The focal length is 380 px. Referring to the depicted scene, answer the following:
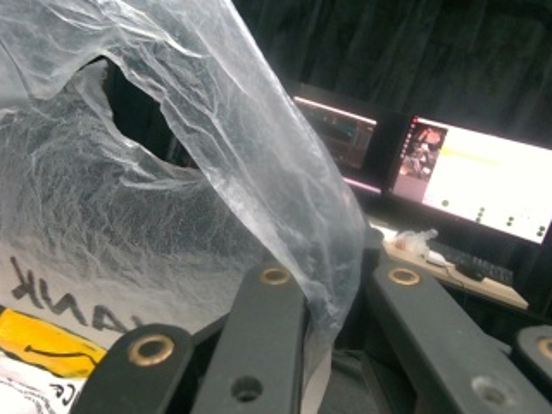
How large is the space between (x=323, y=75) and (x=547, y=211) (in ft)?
3.906

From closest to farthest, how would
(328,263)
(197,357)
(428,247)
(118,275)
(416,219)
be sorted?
(197,357), (328,263), (118,275), (428,247), (416,219)

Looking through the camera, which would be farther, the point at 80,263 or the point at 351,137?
the point at 351,137

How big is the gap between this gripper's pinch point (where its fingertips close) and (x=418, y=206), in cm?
148.7

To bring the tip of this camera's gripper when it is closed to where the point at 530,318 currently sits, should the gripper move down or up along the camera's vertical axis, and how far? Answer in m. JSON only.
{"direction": "down", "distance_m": 0.316}

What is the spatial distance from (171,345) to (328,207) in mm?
45

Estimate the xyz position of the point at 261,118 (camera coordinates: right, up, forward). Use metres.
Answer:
(-0.003, 0.021, 0.087)

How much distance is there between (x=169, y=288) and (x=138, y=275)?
0.039ft

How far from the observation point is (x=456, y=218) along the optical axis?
141.4 cm

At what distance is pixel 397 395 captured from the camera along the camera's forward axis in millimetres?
67

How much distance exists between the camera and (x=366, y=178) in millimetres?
1550

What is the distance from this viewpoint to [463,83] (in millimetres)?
1763

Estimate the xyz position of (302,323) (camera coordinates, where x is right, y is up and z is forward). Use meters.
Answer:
(0.005, -0.019, 0.063)

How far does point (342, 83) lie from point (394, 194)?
710 mm

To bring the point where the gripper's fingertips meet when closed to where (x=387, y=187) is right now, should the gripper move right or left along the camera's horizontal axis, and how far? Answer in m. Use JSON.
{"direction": "right", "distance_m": 0.447}

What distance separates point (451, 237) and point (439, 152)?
335 millimetres

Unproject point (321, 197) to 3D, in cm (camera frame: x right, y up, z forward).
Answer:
(1.1, 0.2, 8.6)

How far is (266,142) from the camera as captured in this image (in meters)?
0.087

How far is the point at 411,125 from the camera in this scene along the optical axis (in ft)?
4.904

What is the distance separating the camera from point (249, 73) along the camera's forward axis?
88 mm

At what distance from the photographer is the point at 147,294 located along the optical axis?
0.128 m

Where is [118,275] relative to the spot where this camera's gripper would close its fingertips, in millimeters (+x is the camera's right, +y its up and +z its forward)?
(-66, -17, 18)

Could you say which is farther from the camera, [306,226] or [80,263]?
[80,263]

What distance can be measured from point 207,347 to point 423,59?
2.028 metres

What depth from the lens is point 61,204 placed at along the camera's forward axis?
13.2 cm

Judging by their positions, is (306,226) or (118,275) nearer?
(306,226)

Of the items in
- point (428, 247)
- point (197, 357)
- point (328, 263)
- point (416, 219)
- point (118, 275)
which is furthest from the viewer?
point (416, 219)
